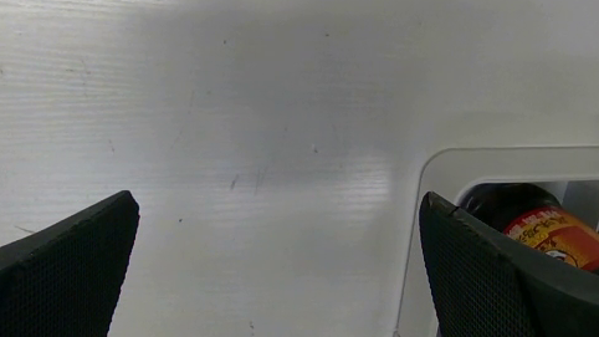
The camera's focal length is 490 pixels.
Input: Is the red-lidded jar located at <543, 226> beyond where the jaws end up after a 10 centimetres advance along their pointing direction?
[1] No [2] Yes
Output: 1
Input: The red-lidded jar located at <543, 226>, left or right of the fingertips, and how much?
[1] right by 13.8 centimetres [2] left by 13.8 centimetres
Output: 1
